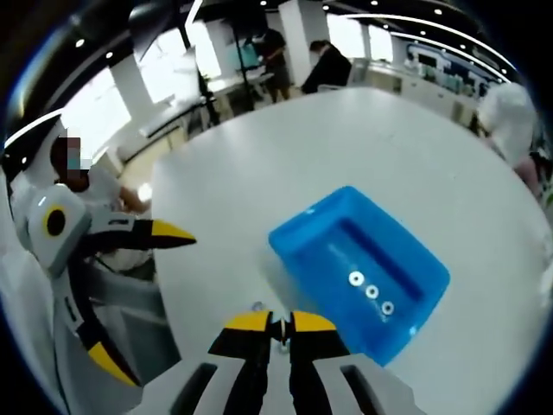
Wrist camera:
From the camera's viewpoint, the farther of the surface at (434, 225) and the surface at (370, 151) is the surface at (370, 151).
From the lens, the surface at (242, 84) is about 149 cm away.
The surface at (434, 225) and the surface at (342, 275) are 18 cm apart.
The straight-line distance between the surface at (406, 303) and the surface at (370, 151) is 31 cm.
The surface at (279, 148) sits 40 cm from the camera.
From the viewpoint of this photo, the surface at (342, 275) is 20 cm away.
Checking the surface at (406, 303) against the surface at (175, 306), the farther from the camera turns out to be the surface at (175, 306).
